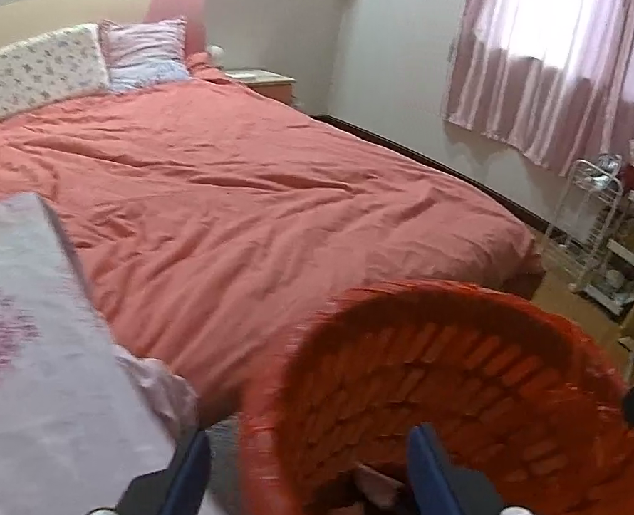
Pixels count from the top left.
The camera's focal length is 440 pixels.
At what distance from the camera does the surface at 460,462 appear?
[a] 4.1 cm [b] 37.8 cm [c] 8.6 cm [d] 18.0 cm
[b] 37.8 cm
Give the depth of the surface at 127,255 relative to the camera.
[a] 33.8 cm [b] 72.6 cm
[b] 72.6 cm
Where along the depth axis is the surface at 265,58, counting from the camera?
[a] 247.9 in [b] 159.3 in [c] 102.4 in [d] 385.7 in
[c] 102.4 in
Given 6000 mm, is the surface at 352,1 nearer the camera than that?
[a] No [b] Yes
[b] Yes
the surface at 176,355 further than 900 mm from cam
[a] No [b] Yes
[a] No
